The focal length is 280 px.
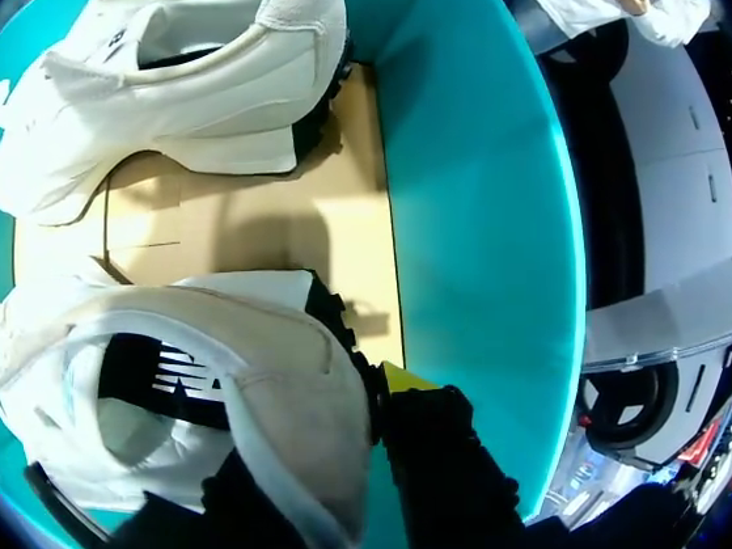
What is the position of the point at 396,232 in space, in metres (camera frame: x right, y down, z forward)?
(0.021, -0.029, 0.188)

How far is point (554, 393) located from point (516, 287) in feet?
0.141

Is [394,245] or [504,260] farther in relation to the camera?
[394,245]

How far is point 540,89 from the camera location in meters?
0.066

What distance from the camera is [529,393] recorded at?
0.086 m

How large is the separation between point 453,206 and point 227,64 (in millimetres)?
116

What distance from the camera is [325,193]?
7.06 inches

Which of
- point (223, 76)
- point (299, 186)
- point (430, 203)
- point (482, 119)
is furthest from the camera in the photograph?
point (299, 186)

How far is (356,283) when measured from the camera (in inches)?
7.37

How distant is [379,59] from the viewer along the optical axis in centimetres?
17.4

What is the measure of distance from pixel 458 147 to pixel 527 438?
13.1cm

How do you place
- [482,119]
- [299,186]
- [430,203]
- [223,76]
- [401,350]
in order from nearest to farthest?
[223,76], [482,119], [430,203], [299,186], [401,350]

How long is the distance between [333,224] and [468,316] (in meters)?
0.105

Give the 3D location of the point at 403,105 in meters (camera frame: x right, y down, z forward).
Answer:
(0.024, -0.108, 0.152)

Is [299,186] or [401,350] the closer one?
[299,186]

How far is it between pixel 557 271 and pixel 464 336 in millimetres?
62

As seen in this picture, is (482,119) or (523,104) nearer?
(523,104)

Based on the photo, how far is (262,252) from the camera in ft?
0.549

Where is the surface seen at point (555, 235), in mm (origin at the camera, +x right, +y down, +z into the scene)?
(61, -12, 74)

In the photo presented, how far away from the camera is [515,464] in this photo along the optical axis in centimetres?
8.8

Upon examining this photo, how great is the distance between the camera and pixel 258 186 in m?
0.165

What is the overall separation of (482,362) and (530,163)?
0.283 ft

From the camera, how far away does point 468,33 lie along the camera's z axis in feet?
0.277
